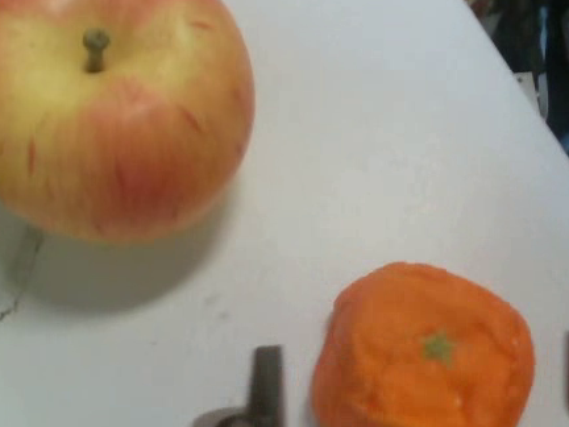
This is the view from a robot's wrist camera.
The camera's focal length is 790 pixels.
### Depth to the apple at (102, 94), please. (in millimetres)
approx. 182 millimetres

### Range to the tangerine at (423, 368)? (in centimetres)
approx. 20.1 centimetres

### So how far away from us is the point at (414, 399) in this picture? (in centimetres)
approx. 19.9 centimetres

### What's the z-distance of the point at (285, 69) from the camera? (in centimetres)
approx. 27.4 centimetres

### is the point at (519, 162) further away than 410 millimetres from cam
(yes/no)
no

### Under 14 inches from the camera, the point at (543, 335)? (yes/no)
yes

